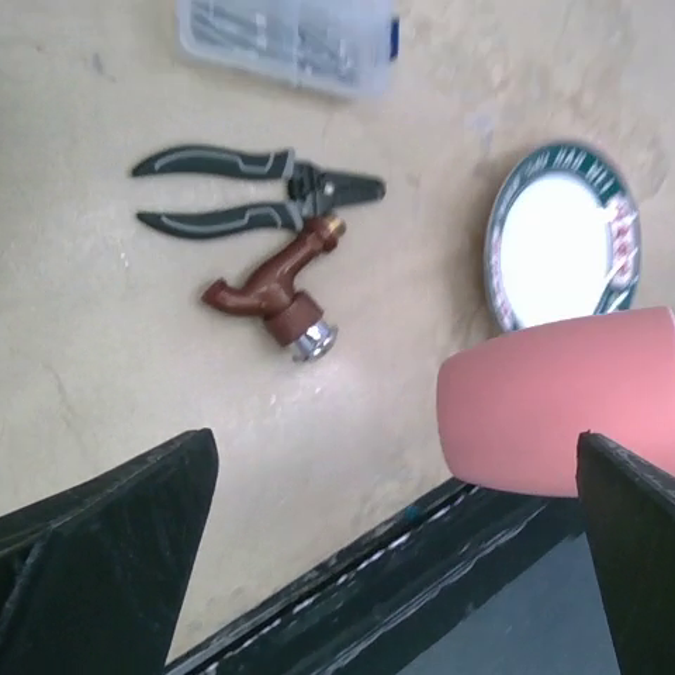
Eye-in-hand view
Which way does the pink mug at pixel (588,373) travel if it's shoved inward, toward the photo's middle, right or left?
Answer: Left
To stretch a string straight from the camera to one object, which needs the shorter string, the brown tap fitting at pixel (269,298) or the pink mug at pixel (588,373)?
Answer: The pink mug
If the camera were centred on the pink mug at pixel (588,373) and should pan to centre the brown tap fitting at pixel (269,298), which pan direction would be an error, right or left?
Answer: Right
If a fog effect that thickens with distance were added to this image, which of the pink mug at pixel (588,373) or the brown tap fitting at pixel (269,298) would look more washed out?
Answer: The brown tap fitting
